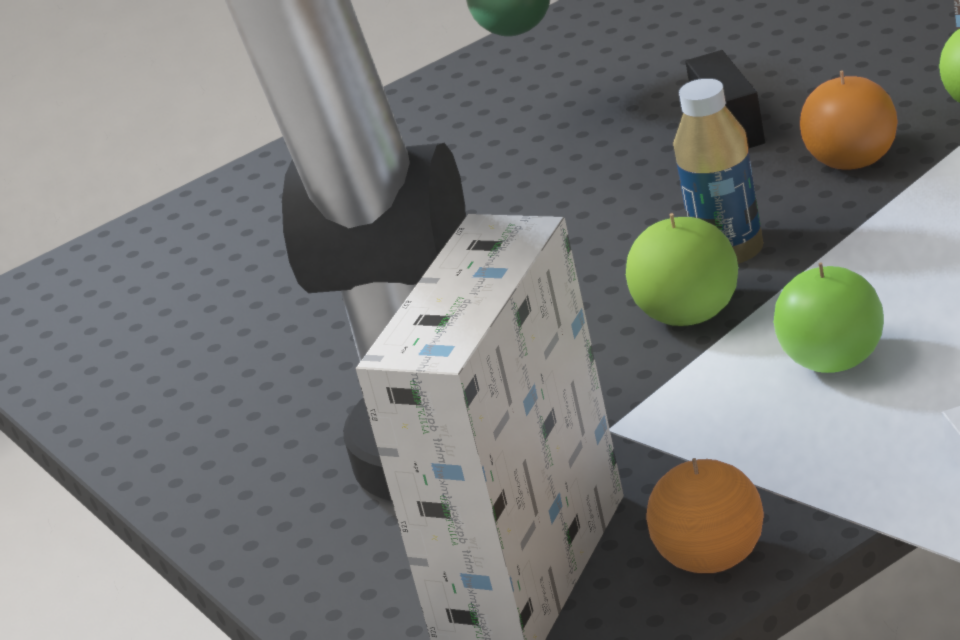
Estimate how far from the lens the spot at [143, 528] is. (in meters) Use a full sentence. The spot at [143, 528] is at a depth of 1.57 metres.
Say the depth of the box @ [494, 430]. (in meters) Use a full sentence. The distance from the camera to the box @ [494, 430] is 1.31 metres.
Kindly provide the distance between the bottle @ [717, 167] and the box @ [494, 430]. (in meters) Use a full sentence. The straight-line distance between the bottle @ [717, 167] and the box @ [494, 430] is 0.41 metres.
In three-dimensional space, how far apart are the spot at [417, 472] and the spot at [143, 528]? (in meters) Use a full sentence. The spot at [143, 528] lies at a distance from the spot at [417, 472] of about 0.31 metres.
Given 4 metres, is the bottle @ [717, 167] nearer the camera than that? Yes
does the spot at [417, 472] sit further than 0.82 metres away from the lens Yes
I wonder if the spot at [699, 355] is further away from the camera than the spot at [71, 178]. No
